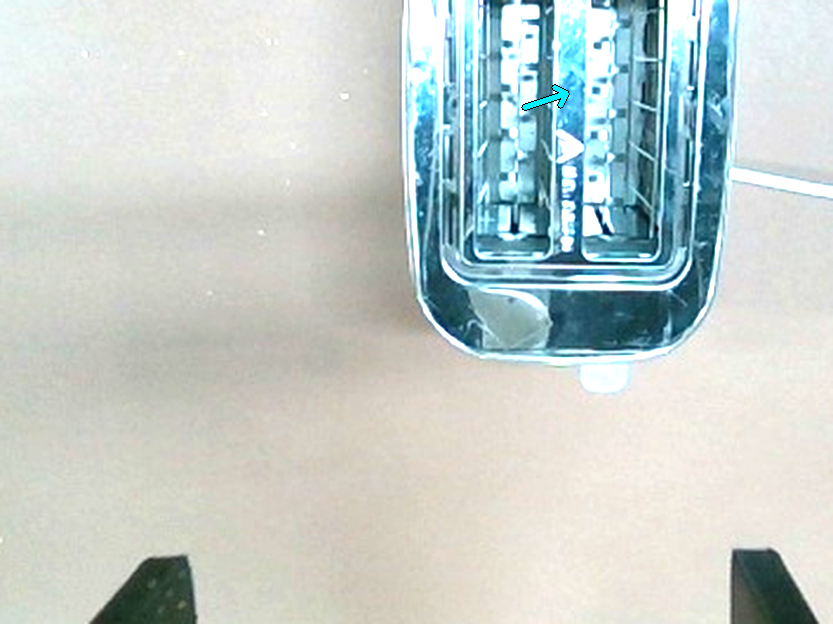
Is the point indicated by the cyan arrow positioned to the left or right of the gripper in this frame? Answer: right
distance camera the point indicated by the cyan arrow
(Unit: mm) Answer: 424 millimetres
